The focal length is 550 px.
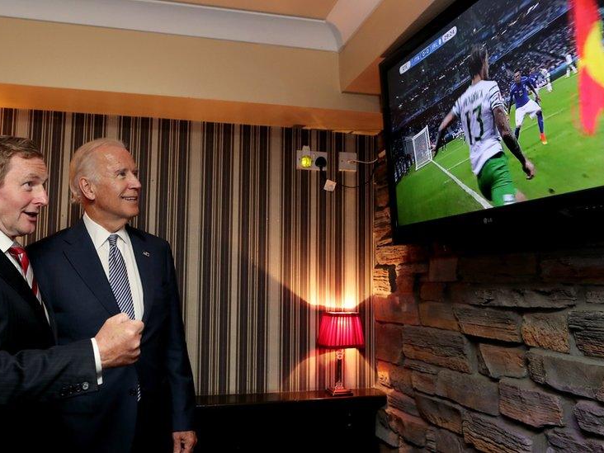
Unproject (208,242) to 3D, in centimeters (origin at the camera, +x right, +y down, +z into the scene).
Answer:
(-55, 9, 318)

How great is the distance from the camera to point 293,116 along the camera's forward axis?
3.12 metres

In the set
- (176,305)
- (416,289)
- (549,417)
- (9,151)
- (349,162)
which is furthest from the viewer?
(349,162)

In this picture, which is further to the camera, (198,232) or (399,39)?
(198,232)

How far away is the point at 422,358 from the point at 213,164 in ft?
5.25

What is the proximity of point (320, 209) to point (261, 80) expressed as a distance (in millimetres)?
898

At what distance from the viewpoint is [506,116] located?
1.76 m

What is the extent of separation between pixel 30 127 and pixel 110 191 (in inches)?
47.1

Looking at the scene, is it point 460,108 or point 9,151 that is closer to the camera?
point 9,151

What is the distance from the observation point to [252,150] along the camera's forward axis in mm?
3317

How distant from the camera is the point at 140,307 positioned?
2.13 m

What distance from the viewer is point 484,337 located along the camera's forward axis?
2218mm

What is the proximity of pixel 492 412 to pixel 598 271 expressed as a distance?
2.43 feet

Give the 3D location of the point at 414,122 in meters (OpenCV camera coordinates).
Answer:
(0.46, -0.43, 2.27)

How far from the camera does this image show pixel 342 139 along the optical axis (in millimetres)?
3483

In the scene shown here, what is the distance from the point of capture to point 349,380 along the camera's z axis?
10.9ft

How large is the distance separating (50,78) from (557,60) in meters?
2.21

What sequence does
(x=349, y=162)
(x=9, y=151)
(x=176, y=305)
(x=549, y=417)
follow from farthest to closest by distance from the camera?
(x=349, y=162)
(x=176, y=305)
(x=549, y=417)
(x=9, y=151)

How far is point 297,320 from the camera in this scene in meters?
3.28

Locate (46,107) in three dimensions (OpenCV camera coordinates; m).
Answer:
(-1.38, -0.64, 2.89)

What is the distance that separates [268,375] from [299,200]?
1.05 meters

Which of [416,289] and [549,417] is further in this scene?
[416,289]

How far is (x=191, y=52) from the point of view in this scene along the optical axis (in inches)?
111
